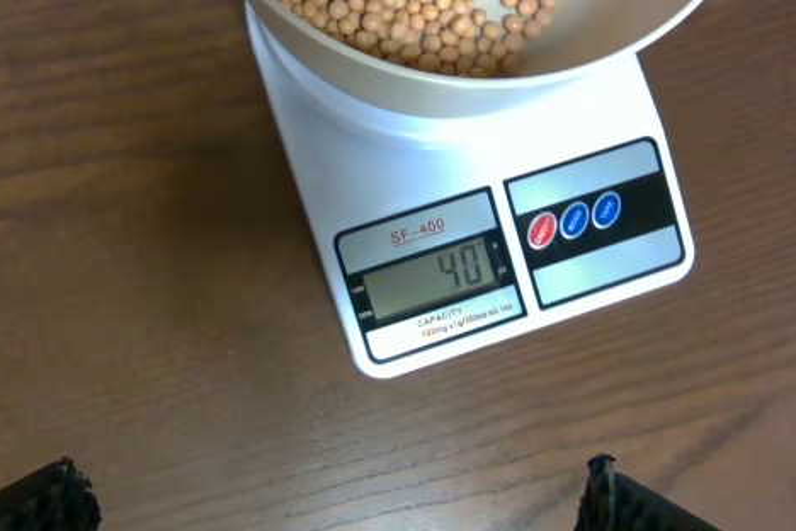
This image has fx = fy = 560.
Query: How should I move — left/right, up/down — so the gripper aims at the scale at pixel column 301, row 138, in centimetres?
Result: Roughly 2cm to the left and 4cm up.
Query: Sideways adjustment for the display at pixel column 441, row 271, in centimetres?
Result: Something like 4cm to the right.
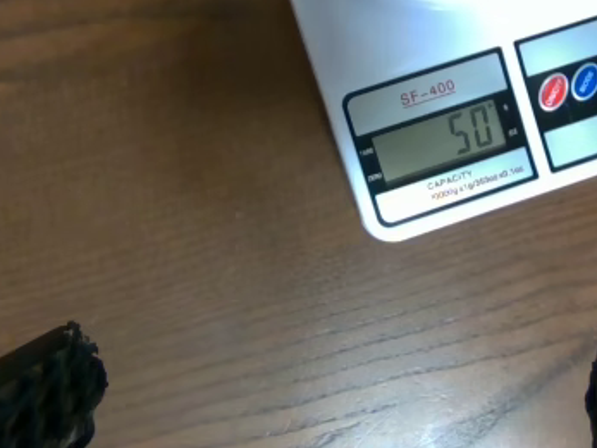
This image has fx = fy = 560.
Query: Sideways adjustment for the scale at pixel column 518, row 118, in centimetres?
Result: Something like 7cm to the right.
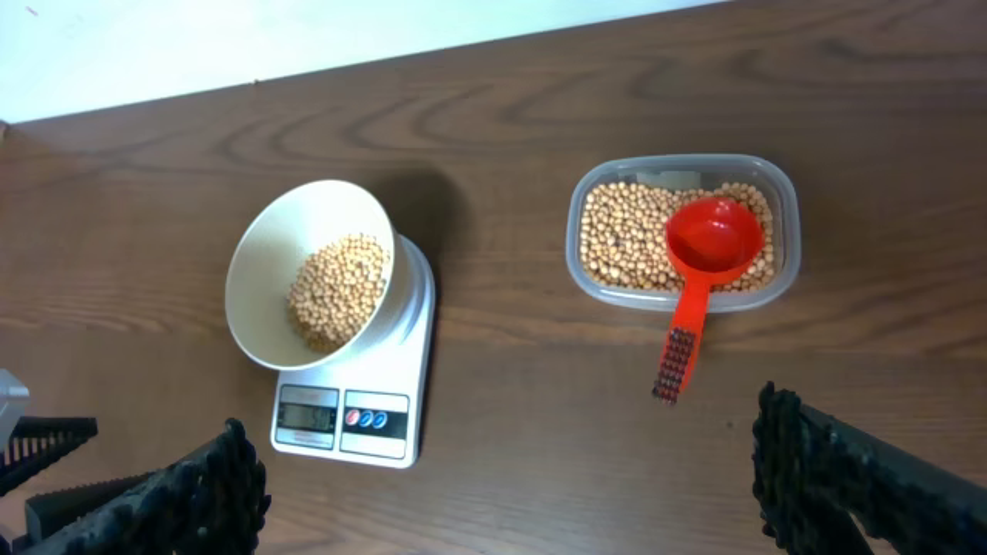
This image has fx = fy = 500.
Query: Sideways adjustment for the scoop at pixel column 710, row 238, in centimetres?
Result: Something like 16cm to the right.
